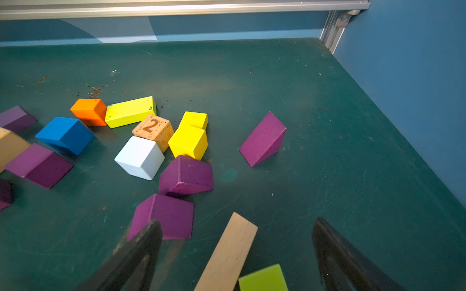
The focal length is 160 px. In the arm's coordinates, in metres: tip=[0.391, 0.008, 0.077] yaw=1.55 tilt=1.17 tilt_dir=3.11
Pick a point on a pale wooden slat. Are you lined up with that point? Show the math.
Pale wooden slat: pixel (226, 252)
Spot straight below the gripper: (232, 247)
Offset right in the picture ≈ -0.005 m
Offset up in the picture ≈ -0.003 m
Picture right, in the arm's axes = (cos(yaw), sin(yaw)) = (cos(1.55), sin(1.55)) = (0.021, 1.000)
Picture up, in the arm's axes = (-sin(yaw), cos(yaw)) = (-1.000, 0.021)
Move = offset right * picture right + offset up * picture up = -0.005 * (0.021, 1.000) + (-0.003) * (-1.000, 0.021) = (0.003, -0.005) m
Goal = tip + move = (0.391, 0.008) + (0.003, -0.005) = (0.394, 0.003) m
Distance to move = sqrt(0.003^2 + (-0.005)^2) = 0.006 m
Lined up (within 0.02 m)? 0.006 < 0.02, so yes
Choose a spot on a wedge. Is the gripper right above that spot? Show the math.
Wedge: pixel (262, 139)
Spot straight below the gripper: (232, 247)
Offset right in the picture ≈ 0.033 m
Offset up in the picture ≈ 0.098 m
Picture right, in the arm's axes = (cos(yaw), sin(yaw)) = (cos(1.55), sin(1.55)) = (0.021, 1.000)
Picture up, in the arm's axes = (-sin(yaw), cos(yaw)) = (-1.000, 0.021)
Move = offset right * picture right + offset up * picture up = 0.033 * (0.021, 1.000) + 0.098 * (-1.000, 0.021) = (-0.097, 0.035) m
Goal = tip + move = (0.391, 0.008) + (-0.097, 0.035) = (0.294, 0.043) m
Distance to move = sqrt((-0.097)^2 + 0.035^2) = 0.103 m
Lined up (within 0.02 m)? 0.103 >= 0.02, so no
